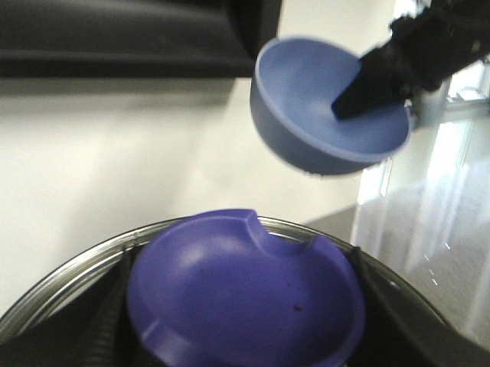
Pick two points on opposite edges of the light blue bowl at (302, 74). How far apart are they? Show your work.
True span ≈ 13.3 cm
Edge pixels: (261, 51), (374, 163)
Apparent span = √((374 − 261)² + (163 − 51)²) = 159 px
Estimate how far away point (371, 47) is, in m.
0.694
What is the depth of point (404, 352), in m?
0.072
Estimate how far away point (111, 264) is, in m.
0.141
